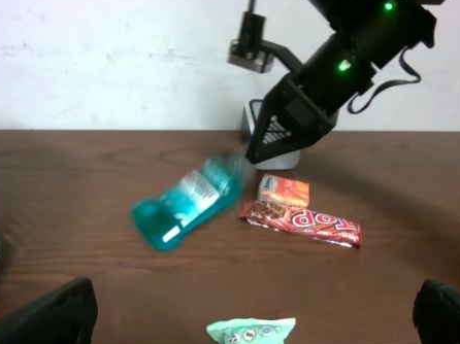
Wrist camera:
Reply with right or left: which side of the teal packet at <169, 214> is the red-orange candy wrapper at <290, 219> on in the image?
right
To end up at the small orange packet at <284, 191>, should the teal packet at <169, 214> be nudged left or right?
right
